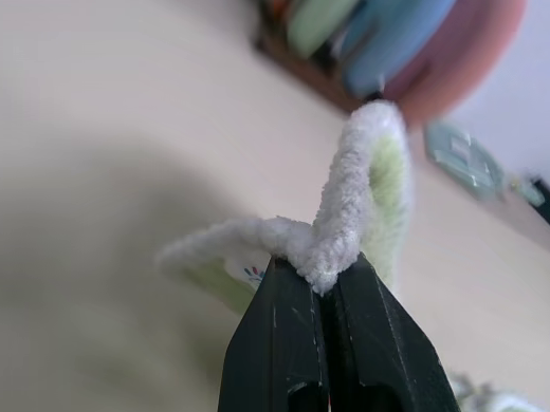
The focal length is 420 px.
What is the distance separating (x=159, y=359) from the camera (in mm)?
150

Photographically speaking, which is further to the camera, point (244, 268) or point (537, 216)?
point (537, 216)

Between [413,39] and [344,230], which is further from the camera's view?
[413,39]

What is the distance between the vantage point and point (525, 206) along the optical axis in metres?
0.77

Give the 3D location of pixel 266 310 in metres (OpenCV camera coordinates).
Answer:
(-0.001, 0.017, 0.067)

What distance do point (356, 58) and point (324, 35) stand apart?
0.133 feet

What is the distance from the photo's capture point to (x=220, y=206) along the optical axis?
0.24m

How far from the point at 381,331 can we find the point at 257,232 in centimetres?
3.6

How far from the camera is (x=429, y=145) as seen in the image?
58.3 cm

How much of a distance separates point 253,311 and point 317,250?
0.054ft

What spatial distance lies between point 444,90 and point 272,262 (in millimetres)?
389

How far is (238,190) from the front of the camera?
0.26 m

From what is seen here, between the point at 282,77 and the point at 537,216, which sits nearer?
the point at 282,77

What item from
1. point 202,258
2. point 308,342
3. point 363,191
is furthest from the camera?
point 202,258

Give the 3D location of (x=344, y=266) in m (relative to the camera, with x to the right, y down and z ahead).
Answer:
(0.012, 0.011, 0.075)

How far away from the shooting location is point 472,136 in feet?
2.38

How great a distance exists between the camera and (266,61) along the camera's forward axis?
0.44m

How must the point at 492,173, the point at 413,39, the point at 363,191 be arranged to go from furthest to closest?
the point at 492,173 → the point at 413,39 → the point at 363,191

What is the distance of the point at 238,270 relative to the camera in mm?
111

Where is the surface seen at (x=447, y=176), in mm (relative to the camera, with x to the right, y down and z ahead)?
(234, -39, 566)

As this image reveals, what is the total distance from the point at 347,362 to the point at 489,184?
2.001ft

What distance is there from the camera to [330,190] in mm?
88

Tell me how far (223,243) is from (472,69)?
36.8 cm
